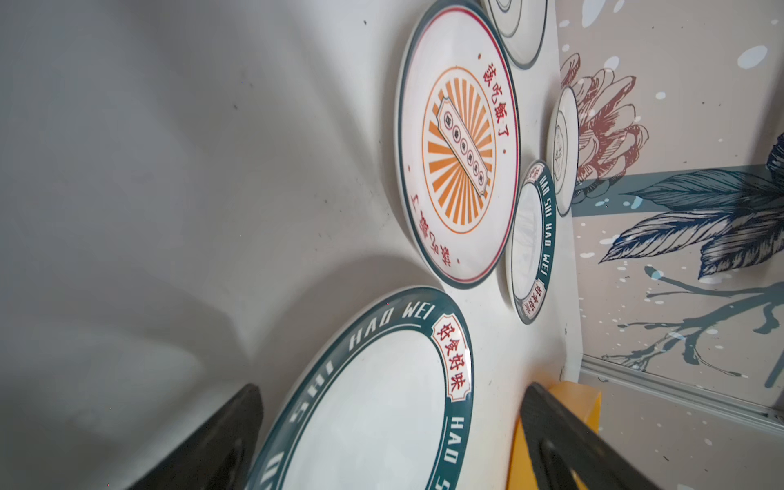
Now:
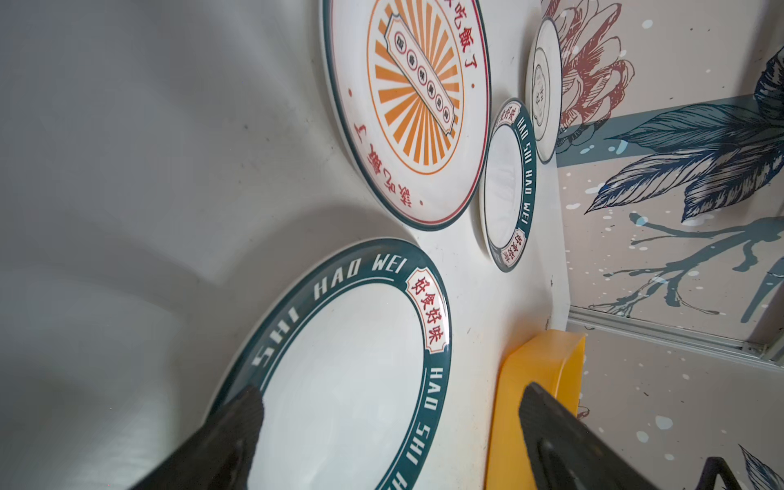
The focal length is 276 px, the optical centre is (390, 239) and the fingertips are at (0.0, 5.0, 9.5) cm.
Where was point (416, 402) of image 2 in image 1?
[436, 453]
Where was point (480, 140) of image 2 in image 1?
[509, 201]
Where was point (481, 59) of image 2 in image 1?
[512, 129]
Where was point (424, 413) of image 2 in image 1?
[444, 467]
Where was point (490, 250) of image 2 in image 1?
[513, 302]
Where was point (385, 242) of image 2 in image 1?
[417, 291]
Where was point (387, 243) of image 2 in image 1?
[419, 292]
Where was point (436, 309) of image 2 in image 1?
[459, 355]
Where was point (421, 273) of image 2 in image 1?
[447, 319]
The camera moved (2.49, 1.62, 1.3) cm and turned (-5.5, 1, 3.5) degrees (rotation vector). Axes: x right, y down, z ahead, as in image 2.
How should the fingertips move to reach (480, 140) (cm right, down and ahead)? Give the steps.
Same point in image 1: (509, 201)
Lens distortion: small, but non-square pixels can throw off triangulation
Estimated depth ≈ 24.5 cm
Right of the camera ≈ 8.0 cm
Down from the camera ≈ -8.3 cm
From the fingertips = (right, down, depth) - fingertips = (8.0, -8.3, 24.5) - (0.0, 5.0, 9.5) = (8.0, -13.3, 15.0) cm
Between the fingers? no
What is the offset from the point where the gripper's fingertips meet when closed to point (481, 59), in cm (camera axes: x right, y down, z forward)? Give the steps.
Same point in image 1: (512, 129)
Lens distortion: small, but non-square pixels can throw off triangulation
Estimated depth ≈ 23.3 cm
Right of the camera ≈ 7.7 cm
Down from the camera ≈ -14.2 cm
From the fingertips = (right, down, depth) - fingertips = (7.7, -14.2, 23.3) - (0.0, 5.0, 9.5) = (7.7, -19.2, 13.8) cm
Between the fingers? no
